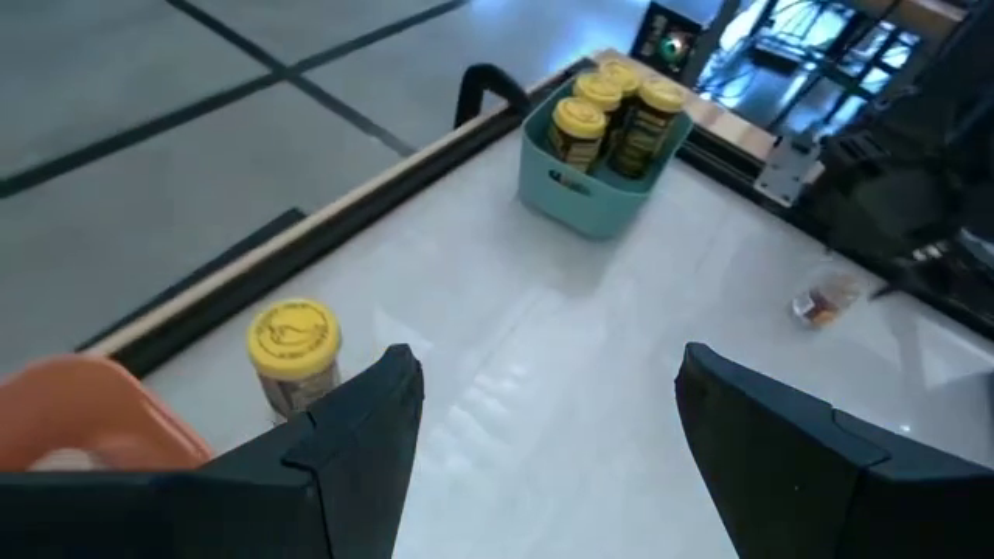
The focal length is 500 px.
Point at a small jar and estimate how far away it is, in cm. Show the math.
Location: (657, 107)
Edge pixels: (622, 174), (669, 81)
Apparent size = sqrt((669 - 622)^2 + (174 - 81)^2) = 104 px
True size ≈ 11.1 cm
Distance from the camera = focal length * true size / apparent size = 500 * 11.1 / 104 = 53.4 cm
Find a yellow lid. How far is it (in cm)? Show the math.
Location: (295, 336)
Edge pixels: (247, 339), (339, 339)
Apparent size = 339 - 247 = 92 px
True size ≈ 4.9 cm
Distance from the camera = focal length * true size / apparent size = 500 * 4.9 / 92 = 26.6 cm
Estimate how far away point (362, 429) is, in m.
0.07
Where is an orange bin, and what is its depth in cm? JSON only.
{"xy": [78, 404], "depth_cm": 29.2}
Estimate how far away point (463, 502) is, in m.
0.35
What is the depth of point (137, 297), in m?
1.29
